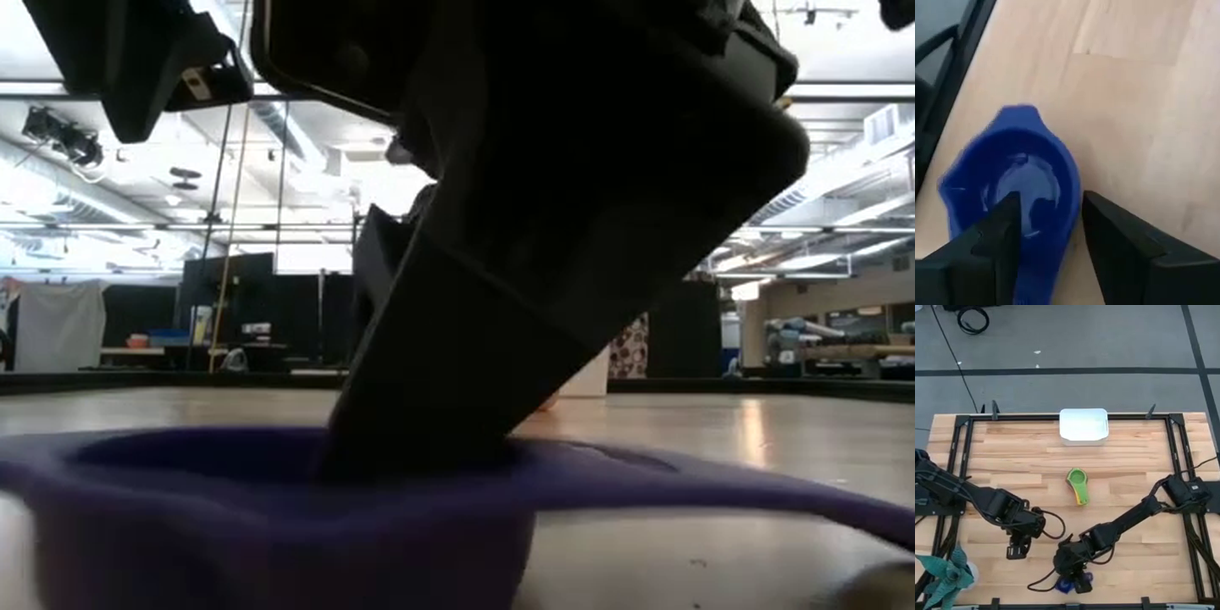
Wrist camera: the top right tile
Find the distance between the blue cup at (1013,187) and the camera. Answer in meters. Roughly 0.106 m
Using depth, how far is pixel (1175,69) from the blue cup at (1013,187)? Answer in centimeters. Roughly 7.5 cm
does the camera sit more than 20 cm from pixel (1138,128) No
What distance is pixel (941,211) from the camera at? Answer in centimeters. Roughly 11.9 cm
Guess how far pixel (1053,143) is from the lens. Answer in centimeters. Roughly 9.1 cm
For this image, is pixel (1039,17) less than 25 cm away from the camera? Yes
